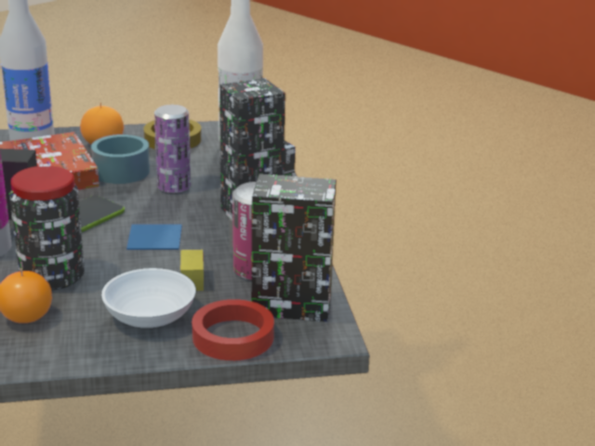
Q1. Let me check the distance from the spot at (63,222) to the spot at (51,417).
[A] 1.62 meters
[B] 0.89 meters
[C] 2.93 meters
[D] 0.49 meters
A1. B

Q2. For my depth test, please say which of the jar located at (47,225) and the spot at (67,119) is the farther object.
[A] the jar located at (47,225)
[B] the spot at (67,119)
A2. B

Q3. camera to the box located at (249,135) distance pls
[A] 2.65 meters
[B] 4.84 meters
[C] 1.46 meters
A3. C

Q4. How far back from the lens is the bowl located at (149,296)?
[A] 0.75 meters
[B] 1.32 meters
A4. B

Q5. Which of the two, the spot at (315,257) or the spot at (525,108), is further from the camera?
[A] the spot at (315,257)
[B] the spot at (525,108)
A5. B

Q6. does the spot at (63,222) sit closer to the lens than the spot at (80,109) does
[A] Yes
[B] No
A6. A

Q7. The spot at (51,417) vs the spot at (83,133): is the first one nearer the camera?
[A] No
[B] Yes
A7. A

